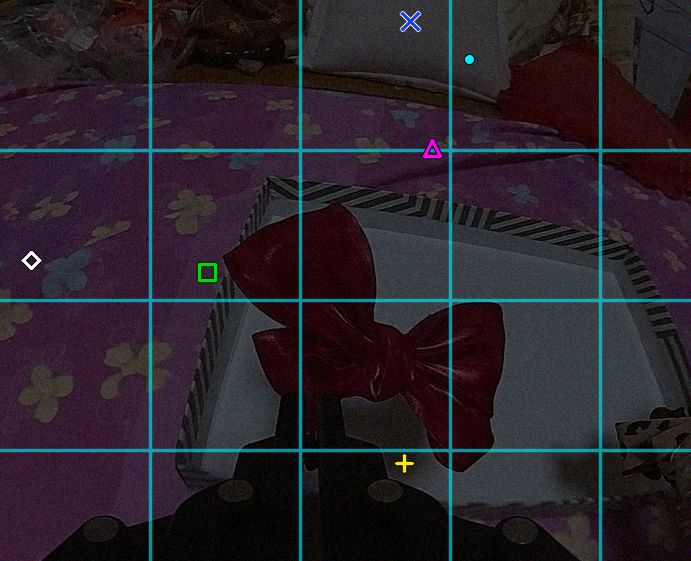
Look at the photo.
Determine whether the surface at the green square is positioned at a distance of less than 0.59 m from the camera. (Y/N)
Y
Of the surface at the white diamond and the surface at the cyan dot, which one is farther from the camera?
surface at the cyan dot
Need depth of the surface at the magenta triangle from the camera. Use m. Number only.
0.435
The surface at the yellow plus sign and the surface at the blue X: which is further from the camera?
surface at the blue X
